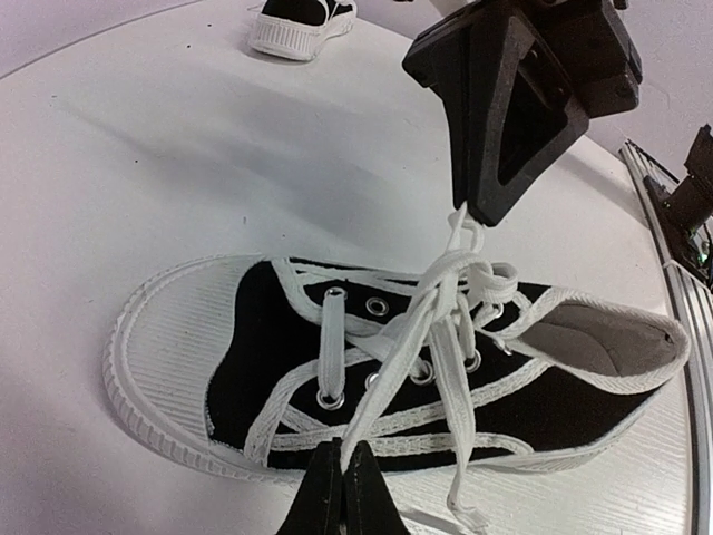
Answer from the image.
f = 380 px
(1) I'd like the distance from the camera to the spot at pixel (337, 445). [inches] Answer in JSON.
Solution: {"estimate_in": 3.5}
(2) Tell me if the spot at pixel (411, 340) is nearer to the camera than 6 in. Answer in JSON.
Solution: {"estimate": true}
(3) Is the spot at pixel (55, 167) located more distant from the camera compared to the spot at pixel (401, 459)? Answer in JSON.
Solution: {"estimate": true}
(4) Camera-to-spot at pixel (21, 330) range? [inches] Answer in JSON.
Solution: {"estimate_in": 5.2}
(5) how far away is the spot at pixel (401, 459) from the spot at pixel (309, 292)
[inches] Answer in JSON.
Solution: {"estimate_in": 2.7}
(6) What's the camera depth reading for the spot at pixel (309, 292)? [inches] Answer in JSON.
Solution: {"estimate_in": 5.6}
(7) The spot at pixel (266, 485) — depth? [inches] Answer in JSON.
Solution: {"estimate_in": 5.1}
